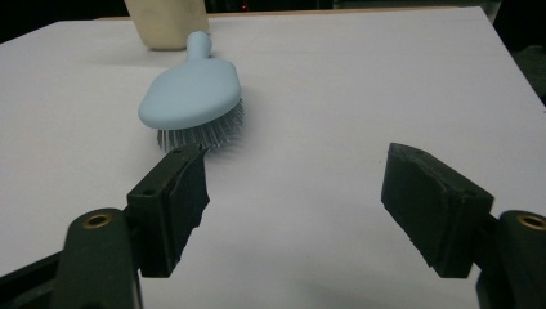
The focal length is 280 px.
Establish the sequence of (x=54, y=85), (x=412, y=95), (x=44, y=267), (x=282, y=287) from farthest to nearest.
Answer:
(x=54, y=85)
(x=412, y=95)
(x=282, y=287)
(x=44, y=267)

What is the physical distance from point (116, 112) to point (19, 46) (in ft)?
1.30

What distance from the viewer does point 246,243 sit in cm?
14.7

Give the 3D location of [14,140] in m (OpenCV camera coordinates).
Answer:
(-0.233, -0.012, 0.251)

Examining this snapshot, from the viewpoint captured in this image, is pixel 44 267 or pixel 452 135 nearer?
pixel 44 267

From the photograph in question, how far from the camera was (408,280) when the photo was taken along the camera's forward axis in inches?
4.88

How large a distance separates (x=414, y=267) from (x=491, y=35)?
0.968ft

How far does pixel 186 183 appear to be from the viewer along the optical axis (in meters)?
0.08

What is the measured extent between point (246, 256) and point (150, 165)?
0.352 ft

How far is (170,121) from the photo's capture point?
16.8cm

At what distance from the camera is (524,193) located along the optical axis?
0.14m

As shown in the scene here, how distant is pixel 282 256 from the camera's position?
13.9cm

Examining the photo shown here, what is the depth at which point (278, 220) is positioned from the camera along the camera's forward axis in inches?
6.13

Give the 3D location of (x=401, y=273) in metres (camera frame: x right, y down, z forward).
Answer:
(0.058, 0.054, 0.127)

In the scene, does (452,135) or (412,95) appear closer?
(452,135)

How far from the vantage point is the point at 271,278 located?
5.18 inches

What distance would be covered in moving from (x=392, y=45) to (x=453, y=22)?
3.90 inches

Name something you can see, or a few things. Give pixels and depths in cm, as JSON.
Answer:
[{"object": "pale blue hairbrush", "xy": [193, 97], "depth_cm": 18.0}, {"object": "cream square cup", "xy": [166, 22], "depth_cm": 34.7}]
